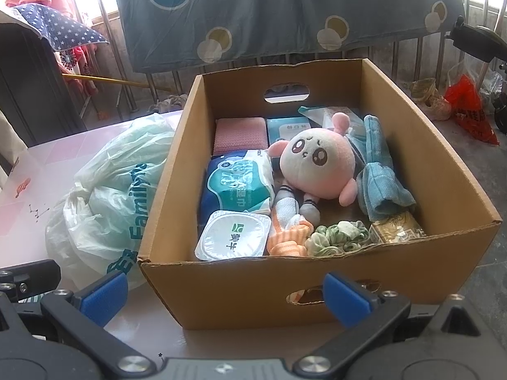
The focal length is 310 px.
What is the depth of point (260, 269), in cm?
21.2
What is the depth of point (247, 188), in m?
0.356
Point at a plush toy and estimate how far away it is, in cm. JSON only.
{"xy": [317, 163], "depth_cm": 34.9}
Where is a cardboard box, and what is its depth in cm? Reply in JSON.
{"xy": [239, 293], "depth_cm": 23.6}
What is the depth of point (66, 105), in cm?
95.4
